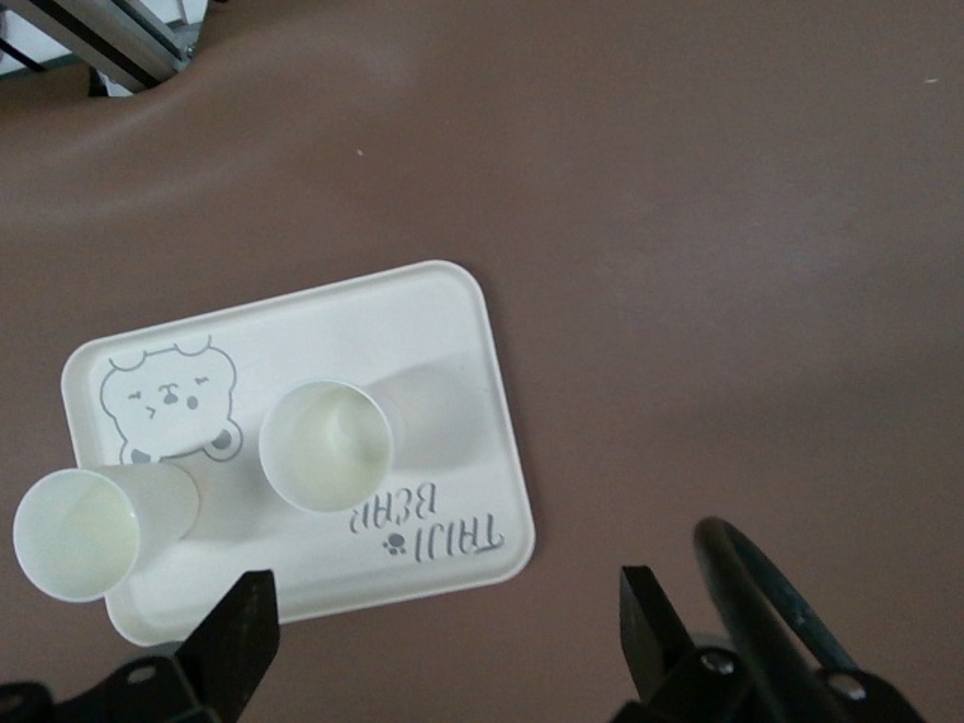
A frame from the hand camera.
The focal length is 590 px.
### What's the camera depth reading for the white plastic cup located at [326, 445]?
40.7 centimeters

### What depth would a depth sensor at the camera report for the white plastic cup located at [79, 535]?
36.2 centimeters

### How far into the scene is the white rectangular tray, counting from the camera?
40.1 centimeters

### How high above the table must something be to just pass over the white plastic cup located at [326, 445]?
7.5 centimeters

